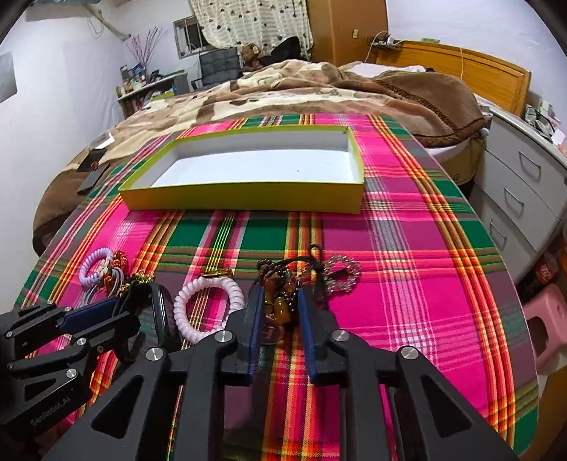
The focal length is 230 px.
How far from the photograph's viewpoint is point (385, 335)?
120mm

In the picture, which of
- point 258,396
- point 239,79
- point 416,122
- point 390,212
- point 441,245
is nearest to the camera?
point 258,396

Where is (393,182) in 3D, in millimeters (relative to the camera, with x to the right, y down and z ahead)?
(125, -54, 232)

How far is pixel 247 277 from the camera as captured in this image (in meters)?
0.163

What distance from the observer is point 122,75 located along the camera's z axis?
5.394 ft

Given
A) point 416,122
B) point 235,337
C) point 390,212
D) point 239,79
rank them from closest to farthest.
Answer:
point 235,337, point 390,212, point 416,122, point 239,79

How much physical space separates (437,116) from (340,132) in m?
0.562

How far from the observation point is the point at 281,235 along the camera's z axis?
0.627 ft

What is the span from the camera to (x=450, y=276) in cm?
14.1

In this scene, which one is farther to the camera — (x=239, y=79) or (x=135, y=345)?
(x=239, y=79)

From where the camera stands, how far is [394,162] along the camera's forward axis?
267 mm

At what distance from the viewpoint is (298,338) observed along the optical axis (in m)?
0.126

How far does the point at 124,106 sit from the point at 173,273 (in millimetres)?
2758

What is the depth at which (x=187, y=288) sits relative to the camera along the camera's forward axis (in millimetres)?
150

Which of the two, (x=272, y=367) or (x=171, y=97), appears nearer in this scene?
(x=272, y=367)

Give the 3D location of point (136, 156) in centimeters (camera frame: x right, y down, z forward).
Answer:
(-32.3, -16.7, 40.6)

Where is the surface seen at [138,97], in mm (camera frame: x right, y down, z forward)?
(-1618, -1520, 1840)

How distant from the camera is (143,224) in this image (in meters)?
0.222

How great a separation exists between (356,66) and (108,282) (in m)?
1.975

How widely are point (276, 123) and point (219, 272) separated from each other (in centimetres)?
34.6

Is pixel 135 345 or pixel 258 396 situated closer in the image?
pixel 258 396

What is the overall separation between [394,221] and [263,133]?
0.220 meters

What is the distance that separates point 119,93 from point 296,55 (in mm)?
2032
